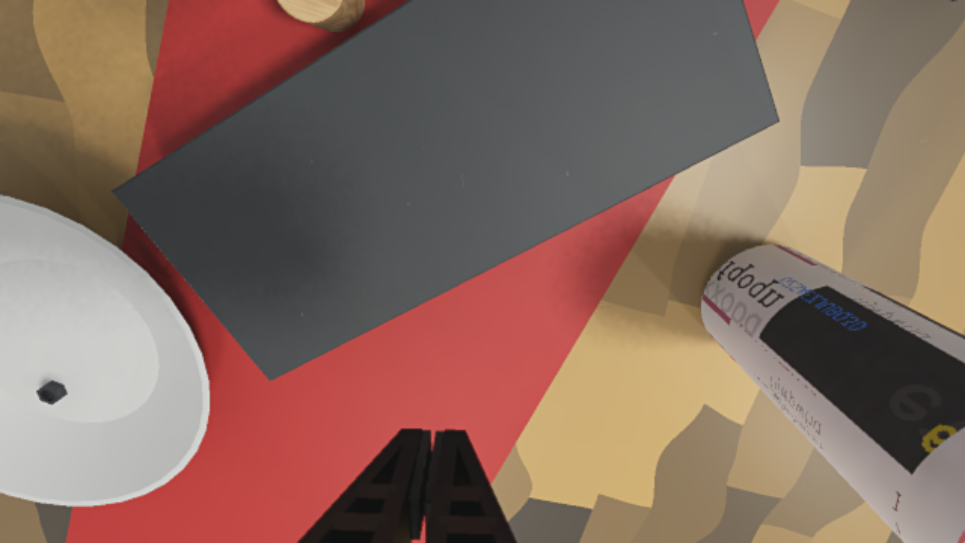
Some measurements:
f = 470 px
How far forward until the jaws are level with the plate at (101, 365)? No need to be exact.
5in.
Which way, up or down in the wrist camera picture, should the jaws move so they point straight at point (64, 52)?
Up.
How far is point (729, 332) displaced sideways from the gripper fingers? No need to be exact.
4in to the right.
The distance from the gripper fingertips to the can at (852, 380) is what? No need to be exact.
5in.
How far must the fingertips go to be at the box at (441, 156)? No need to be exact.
4in.
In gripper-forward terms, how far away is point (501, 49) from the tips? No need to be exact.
4in.
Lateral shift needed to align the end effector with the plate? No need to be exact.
7in to the left.
